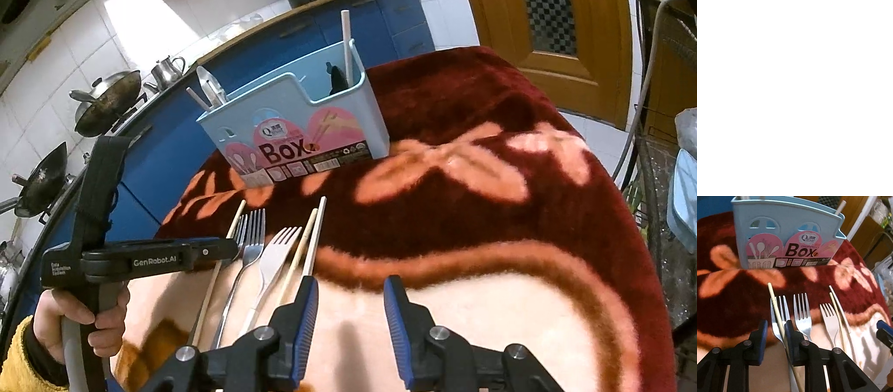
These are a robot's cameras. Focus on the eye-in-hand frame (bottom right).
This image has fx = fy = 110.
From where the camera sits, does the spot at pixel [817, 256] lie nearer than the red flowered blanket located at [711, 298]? nope
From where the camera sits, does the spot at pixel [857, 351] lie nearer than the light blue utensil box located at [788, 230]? nope
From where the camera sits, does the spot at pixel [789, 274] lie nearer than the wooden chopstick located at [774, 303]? nope
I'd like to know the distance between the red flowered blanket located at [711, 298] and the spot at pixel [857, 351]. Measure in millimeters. 246 millimeters
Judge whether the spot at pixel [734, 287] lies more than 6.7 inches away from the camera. nope
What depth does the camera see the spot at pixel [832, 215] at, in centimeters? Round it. 11 centimeters
